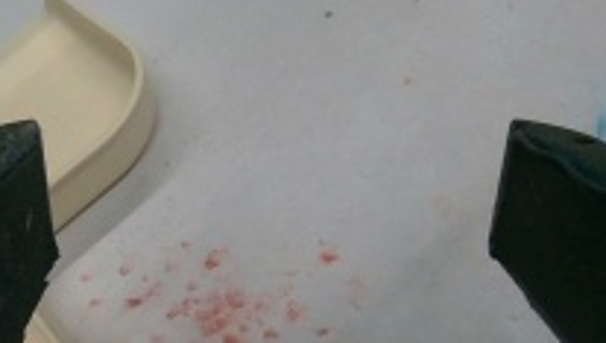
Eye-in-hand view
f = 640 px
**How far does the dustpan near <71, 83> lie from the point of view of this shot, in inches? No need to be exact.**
Roughly 9 in from the viewpoint.

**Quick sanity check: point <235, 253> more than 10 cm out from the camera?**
yes

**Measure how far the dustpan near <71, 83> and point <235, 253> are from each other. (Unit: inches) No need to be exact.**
Roughly 4 in.

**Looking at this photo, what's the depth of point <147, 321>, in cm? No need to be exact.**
The camera is 17 cm from point <147, 321>.

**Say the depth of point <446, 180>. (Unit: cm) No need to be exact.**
Approximately 18 cm.

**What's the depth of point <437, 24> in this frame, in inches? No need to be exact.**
It's about 9 in away.

